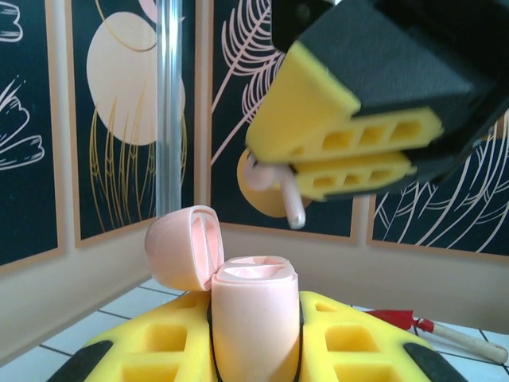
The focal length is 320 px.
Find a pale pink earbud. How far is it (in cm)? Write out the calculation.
Location: (260, 175)
Edge pixels: (248, 156), (304, 211)
Size in the image = √((304 − 248)² + (211 − 156)²) = 78 px
Actual size ≈ 2.9 cm
Distance from the camera = focal length × actual size / size in the image = 320 × 2.9 / 78 = 11.9 cm
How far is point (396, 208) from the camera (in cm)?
59.0
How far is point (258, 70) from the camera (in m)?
0.644
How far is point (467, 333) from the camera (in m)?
0.493
